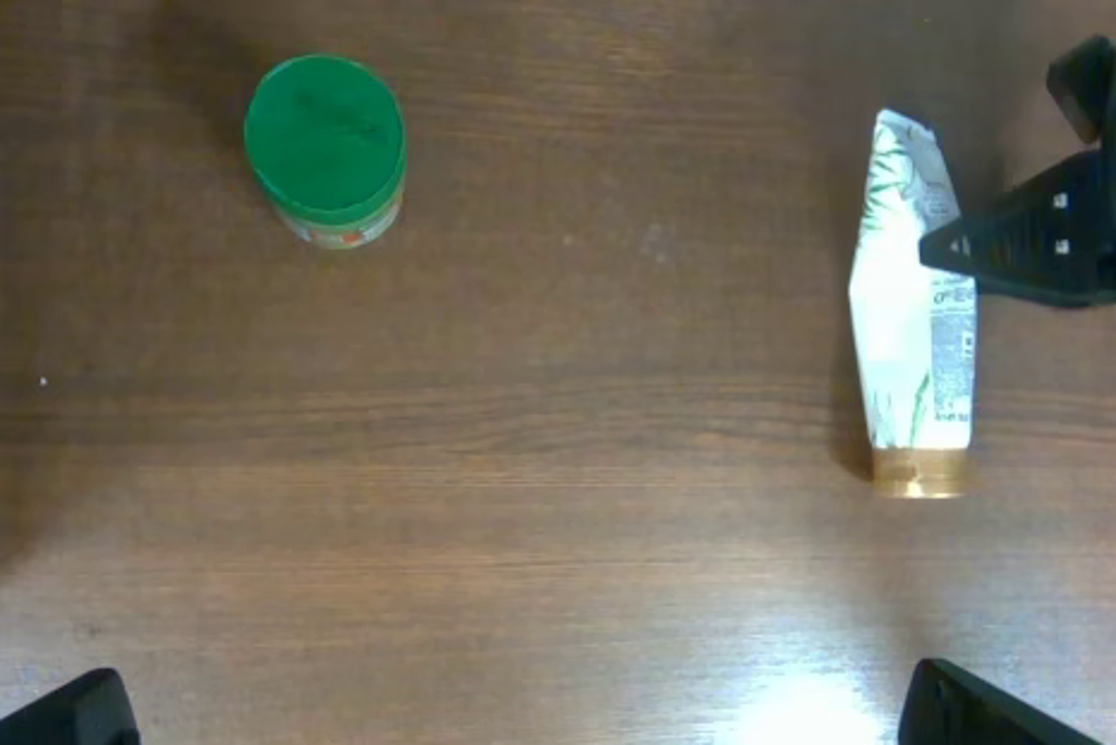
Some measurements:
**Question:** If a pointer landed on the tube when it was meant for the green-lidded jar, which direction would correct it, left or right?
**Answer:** left

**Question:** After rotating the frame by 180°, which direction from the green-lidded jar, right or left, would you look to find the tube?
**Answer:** left

